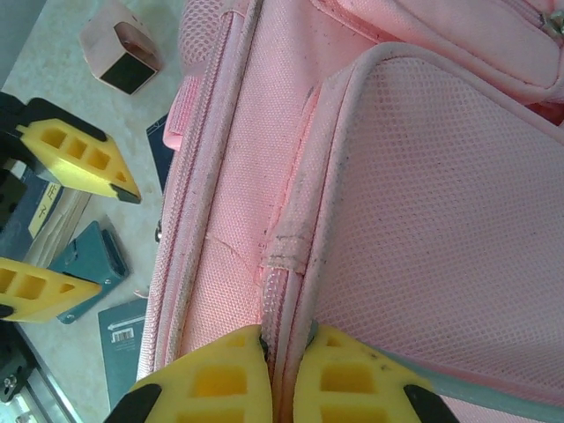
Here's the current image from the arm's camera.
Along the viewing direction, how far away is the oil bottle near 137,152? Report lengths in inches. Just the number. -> not in the image
How far apart are the spot at 218,103 and the bag near 423,194 in real space, point to point? Report lengths in inches. Just the number. -> 2.7
